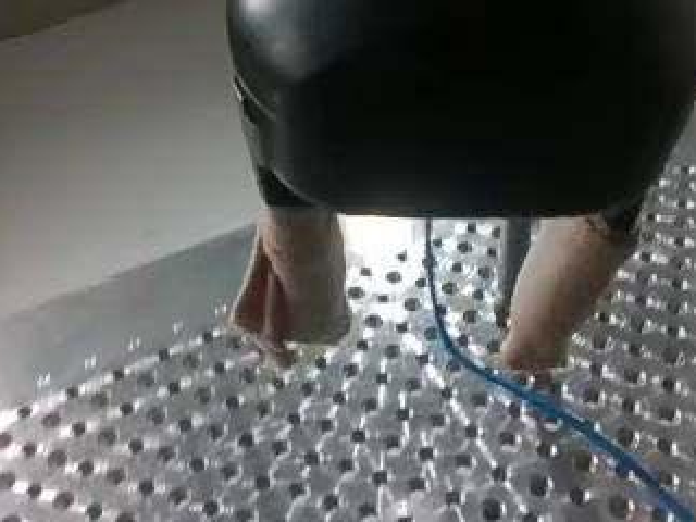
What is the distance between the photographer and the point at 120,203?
5.039ft

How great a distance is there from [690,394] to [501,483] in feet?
0.283

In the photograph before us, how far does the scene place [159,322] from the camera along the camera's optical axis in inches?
12.51

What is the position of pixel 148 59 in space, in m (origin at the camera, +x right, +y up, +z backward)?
(-0.570, 0.578, -1.978)

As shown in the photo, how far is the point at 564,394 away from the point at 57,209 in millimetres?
1487

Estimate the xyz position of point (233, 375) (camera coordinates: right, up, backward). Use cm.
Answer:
(-4.9, -5.0, -29.0)

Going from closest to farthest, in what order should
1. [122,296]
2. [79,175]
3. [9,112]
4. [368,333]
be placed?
[368,333]
[122,296]
[79,175]
[9,112]

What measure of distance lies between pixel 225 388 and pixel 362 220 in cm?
11.6

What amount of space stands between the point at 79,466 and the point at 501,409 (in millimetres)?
169

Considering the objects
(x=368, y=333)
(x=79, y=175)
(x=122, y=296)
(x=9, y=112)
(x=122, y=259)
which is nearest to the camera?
(x=368, y=333)

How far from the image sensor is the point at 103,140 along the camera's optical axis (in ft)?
5.630

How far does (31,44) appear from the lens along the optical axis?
2124mm

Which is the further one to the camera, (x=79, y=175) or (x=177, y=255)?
(x=79, y=175)

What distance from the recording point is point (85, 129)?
69.04 inches

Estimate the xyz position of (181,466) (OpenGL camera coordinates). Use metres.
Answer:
(-0.065, -0.081, -0.263)

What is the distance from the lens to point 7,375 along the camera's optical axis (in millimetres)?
307

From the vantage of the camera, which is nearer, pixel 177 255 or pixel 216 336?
pixel 216 336

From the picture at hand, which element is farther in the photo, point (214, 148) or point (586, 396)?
point (214, 148)

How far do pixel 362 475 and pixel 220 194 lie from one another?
1346mm

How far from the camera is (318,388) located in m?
0.280

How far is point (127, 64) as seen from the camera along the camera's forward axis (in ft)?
6.459

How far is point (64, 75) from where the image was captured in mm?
1965

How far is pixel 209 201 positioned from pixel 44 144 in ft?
1.661
